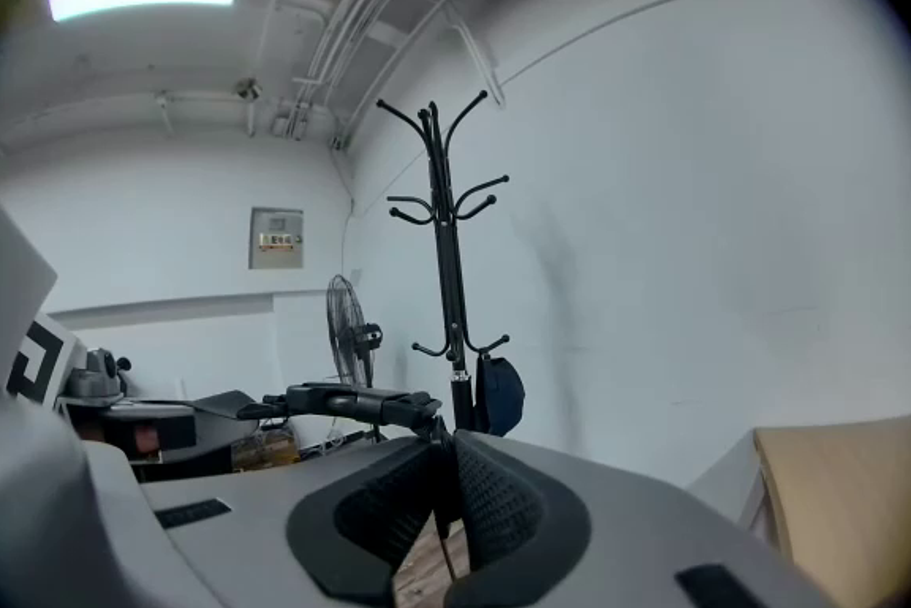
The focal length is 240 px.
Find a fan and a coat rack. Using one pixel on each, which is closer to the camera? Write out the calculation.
Fan: at (353, 338), depth ≈ 148.2 cm
Coat rack: at (445, 211), depth ≈ 57.7 cm
Depths: 57.7 < 148.2
Answer: coat rack
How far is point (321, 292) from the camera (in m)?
2.202
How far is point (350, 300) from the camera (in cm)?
149.9
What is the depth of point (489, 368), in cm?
57.9
